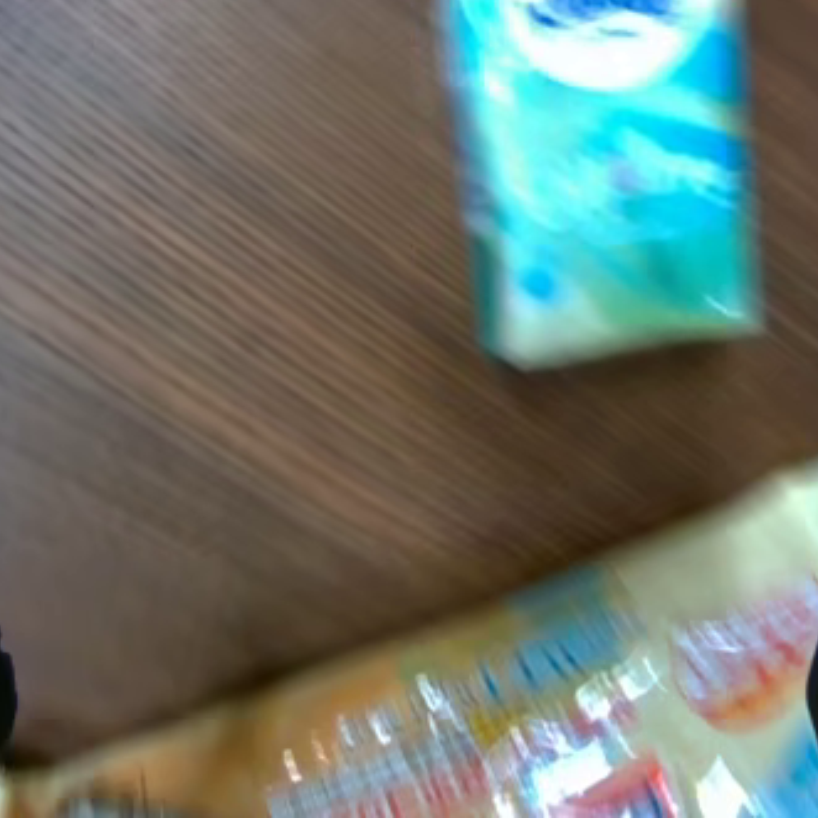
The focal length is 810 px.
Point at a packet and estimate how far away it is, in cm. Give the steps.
Position in the image: (594, 53)
Edge pixels: (465, 171), (745, 142)
Span in pixels = sqrt((745 - 465)**2 + (171 - 142)**2) = 281 px
True span ~ 5.4 cm
Depth = focal length * true span / span in pixels = 810 * 5.4 / 281 = 15.6 cm
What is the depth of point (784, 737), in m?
0.191
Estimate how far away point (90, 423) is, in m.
0.172
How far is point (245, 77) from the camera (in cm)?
16.3
